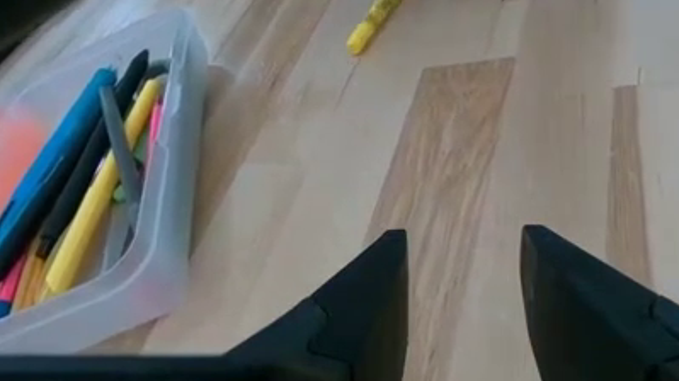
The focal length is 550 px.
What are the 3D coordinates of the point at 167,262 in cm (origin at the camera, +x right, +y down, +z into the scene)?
(-6.8, 2.9, 23.5)

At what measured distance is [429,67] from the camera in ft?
0.871

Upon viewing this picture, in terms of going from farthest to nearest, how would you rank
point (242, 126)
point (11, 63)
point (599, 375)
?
point (11, 63), point (242, 126), point (599, 375)

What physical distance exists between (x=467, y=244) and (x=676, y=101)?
0.093 meters

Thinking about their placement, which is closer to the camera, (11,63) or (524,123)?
(524,123)

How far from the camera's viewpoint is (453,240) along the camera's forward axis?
0.647ft

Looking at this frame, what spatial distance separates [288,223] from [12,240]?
15.2cm

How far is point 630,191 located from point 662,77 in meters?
0.055

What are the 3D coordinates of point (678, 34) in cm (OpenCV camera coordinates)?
(13.7, -6.3, 20.2)

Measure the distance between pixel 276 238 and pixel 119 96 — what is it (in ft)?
0.536

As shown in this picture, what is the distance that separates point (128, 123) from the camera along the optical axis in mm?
321

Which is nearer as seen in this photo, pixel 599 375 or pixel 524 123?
pixel 599 375

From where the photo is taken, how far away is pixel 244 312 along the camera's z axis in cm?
22.7

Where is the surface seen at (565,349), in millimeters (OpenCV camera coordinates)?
(34, 24, 80)

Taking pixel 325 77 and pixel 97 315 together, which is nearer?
pixel 97 315

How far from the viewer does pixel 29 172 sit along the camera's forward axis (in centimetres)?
33.0

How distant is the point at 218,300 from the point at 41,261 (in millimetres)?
110

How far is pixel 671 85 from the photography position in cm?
19.0

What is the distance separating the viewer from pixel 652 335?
0.199 ft

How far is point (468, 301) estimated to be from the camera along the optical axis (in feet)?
0.590

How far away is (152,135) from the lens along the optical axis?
30.0 centimetres

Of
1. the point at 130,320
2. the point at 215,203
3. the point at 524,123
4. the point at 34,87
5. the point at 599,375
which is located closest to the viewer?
the point at 599,375

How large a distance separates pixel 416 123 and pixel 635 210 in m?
0.105
